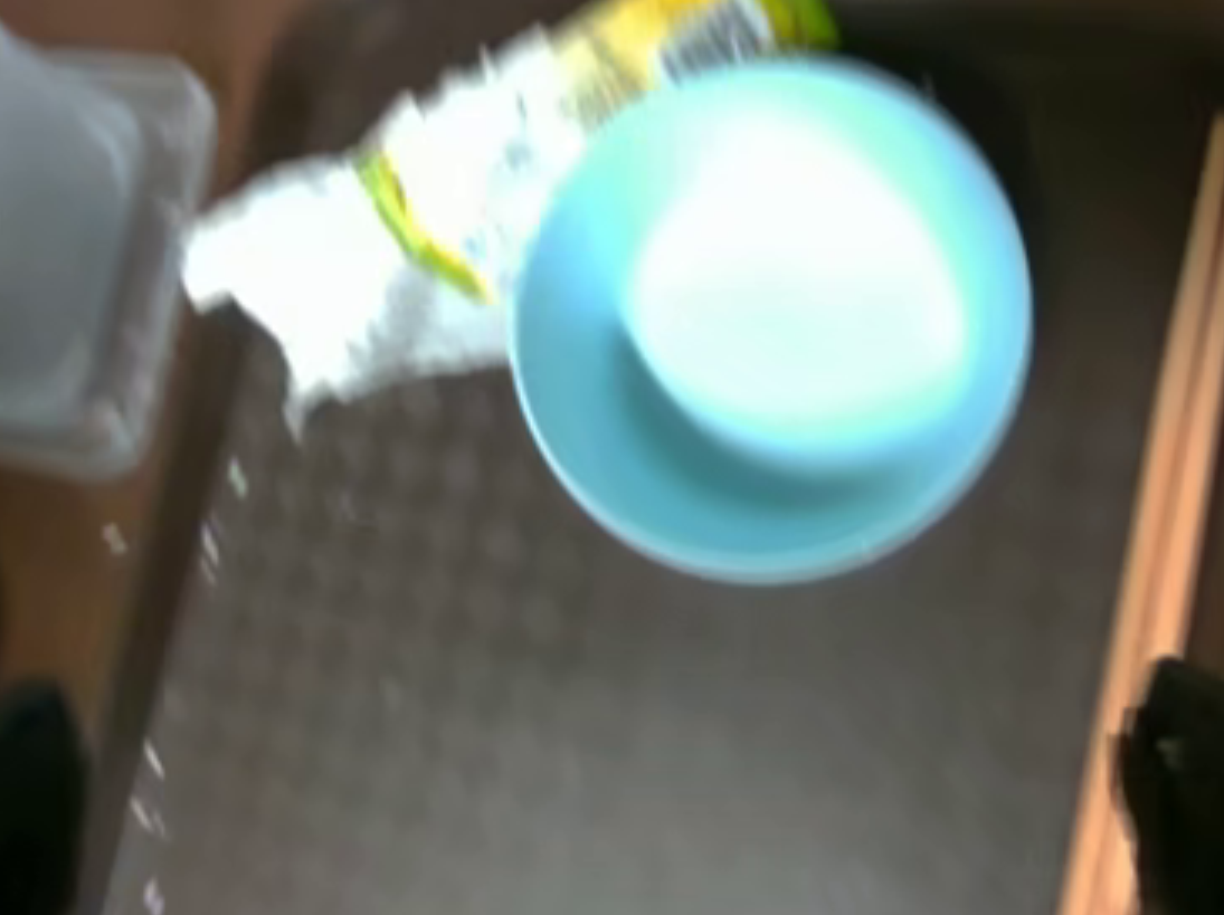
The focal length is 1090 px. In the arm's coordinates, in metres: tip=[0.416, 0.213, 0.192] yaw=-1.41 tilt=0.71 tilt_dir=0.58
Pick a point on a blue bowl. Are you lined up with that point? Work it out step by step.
Blue bowl: at (752, 521)
Going straight down, the gripper lands at: (842, 656)
Offset right in the image ≈ -0.019 m
Offset up in the image ≈ 0.033 m
Image right, in the arm's axes = (cos(yaw), sin(yaw)) = (cos(-1.41), sin(-1.41)) = (0.160, -0.987)
Image up, in the arm's axes = (-sin(yaw), cos(yaw)) = (0.987, 0.160)
Move = offset right * image right + offset up * image up = -0.019 * (0.160, -0.987) + 0.033 * (0.987, 0.160) = (0.030, 0.024) m
New position = tip + move = (0.416, 0.213) + (0.030, 0.024) = (0.446, 0.237) m
Distance to move = sqrt(0.030^2 + 0.024^2) = 0.038 m
Lined up (within 0.02 m)? 0.038 >= 0.02, so no
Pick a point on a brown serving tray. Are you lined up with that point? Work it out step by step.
Brown serving tray: at (521, 755)
Going straight down, the gripper lands at: (842, 656)
Offset right in the image ≈ -0.088 m
Offset up in the image ≈ -0.028 m
Image right, in the arm's axes = (cos(yaw), sin(yaw)) = (cos(-1.41), sin(-1.41)) = (0.160, -0.987)
Image up, in the arm's axes = (-sin(yaw), cos(yaw)) = (0.987, 0.160)
Move = offset right * image right + offset up * image up = -0.088 * (0.160, -0.987) + (-0.028) * (0.987, 0.160) = (-0.042, 0.082) m
New position = tip + move = (0.416, 0.213) + (-0.042, 0.082) = (0.374, 0.295) m
Distance to move = sqrt((-0.042)^2 + 0.082^2) = 0.092 m
Lined up (within 0.02 m)? 0.092 >= 0.02, so no
